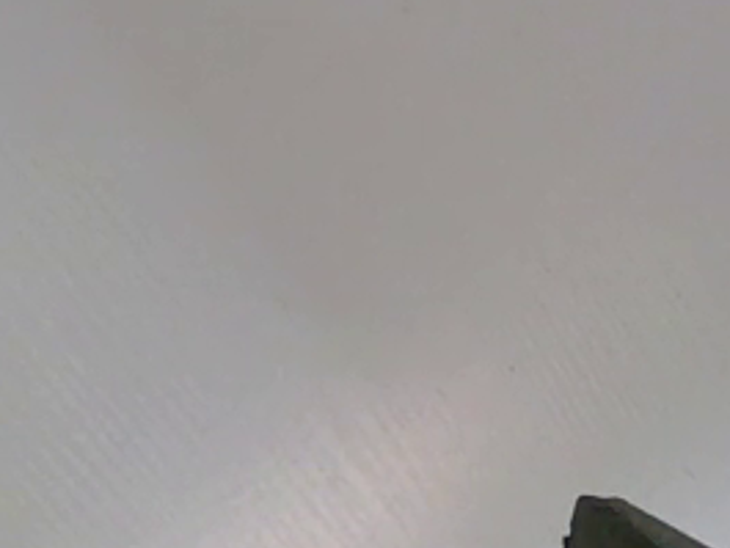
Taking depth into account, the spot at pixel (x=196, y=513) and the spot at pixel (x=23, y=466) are 2.0 inches apart.
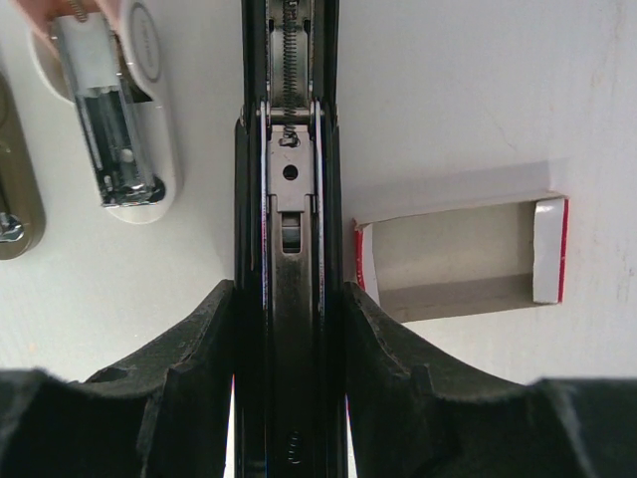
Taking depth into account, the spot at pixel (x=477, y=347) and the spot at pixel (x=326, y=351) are 2.9 inches apart.
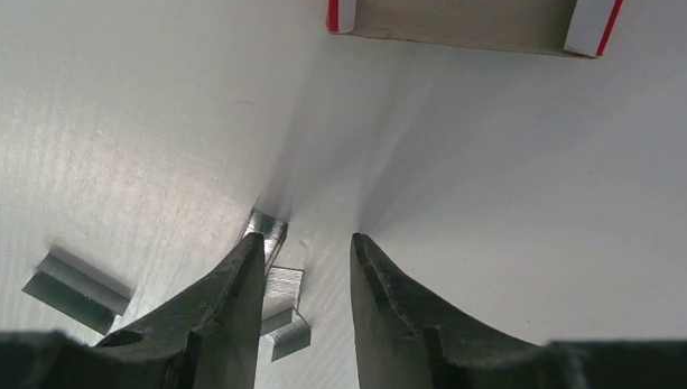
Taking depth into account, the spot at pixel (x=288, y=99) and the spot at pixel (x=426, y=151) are 1.7 inches apart.
